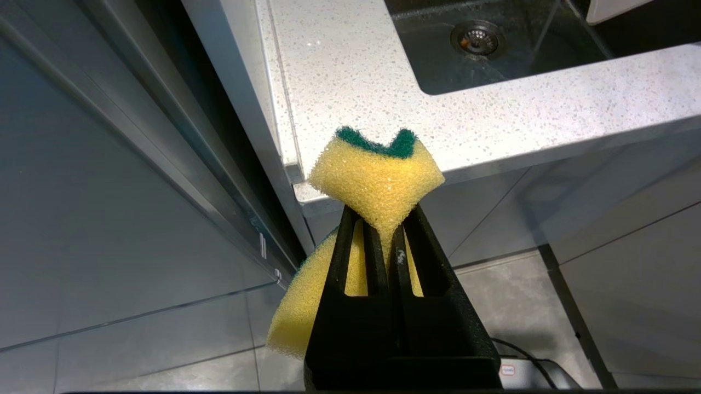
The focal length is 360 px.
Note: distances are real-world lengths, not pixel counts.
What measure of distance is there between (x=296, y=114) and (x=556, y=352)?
44.42 inches

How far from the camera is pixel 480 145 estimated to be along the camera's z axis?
0.38 meters

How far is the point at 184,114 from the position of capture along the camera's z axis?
0.21 meters

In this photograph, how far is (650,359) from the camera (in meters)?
0.85

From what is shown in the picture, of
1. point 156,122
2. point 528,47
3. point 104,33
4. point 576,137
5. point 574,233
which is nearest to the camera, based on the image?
point 104,33

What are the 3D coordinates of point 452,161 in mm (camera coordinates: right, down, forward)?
(103, -43, 375)

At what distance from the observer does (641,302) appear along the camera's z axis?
82.0 centimetres

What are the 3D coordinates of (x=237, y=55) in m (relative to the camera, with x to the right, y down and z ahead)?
(-0.068, -0.085, 0.204)

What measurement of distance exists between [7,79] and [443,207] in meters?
0.48

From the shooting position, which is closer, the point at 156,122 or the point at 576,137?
the point at 156,122

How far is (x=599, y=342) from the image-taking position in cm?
101.3

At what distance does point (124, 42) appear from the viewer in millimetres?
161

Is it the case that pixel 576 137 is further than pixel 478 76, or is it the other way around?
pixel 478 76

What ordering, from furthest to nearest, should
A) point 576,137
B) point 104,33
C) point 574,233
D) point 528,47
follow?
1. point 574,233
2. point 528,47
3. point 576,137
4. point 104,33

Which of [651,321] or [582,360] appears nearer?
[651,321]

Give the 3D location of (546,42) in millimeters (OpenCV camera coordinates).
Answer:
(402, -335, 742)

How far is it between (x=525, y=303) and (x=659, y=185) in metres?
0.59

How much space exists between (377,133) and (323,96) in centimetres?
8.0

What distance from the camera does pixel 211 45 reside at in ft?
0.64

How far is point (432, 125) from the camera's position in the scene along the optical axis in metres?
0.39

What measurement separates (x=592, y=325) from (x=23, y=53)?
127.5 cm

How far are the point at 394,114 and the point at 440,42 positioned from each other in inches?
17.33

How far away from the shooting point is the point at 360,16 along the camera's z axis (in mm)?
462
